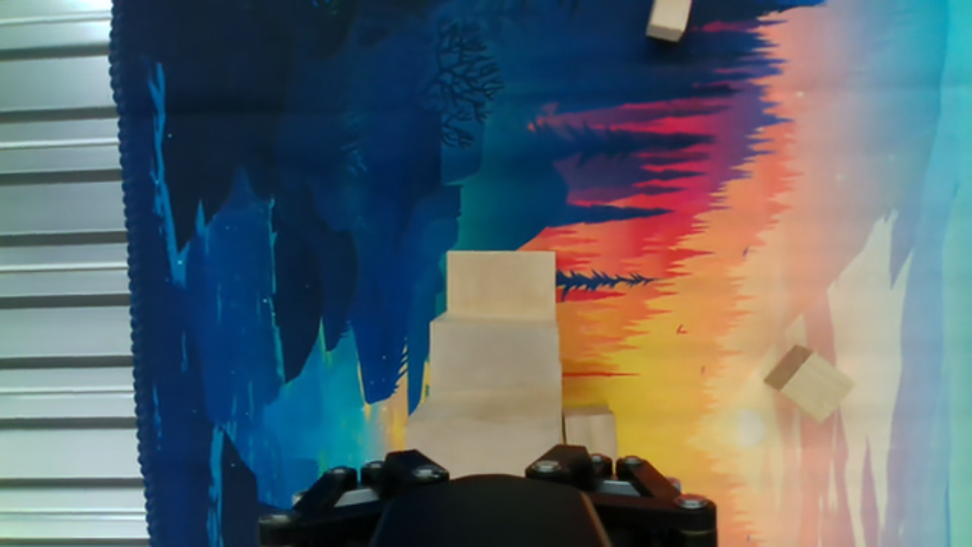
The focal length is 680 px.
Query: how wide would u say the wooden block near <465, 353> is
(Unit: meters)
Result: 0.031 meters
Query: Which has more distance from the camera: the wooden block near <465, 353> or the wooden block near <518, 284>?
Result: The wooden block near <518, 284>
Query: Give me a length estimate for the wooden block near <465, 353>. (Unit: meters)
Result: 0.058 meters
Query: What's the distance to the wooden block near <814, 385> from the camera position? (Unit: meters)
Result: 0.391 meters
